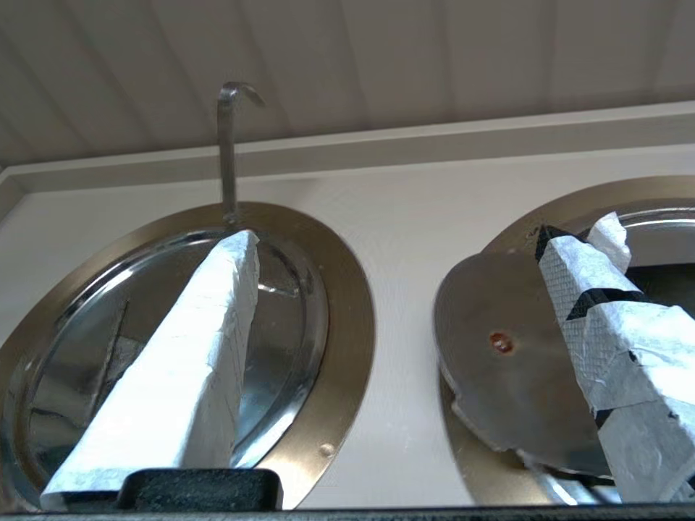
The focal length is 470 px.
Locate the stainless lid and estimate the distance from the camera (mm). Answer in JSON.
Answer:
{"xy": [506, 384], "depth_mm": 250}

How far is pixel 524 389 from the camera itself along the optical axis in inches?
9.73

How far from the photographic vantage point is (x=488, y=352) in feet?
0.868

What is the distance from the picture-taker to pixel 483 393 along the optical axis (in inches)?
9.73

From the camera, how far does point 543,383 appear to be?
9.73 inches

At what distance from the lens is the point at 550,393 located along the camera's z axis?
9.57 inches

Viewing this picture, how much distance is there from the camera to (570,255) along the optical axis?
11.0 cm
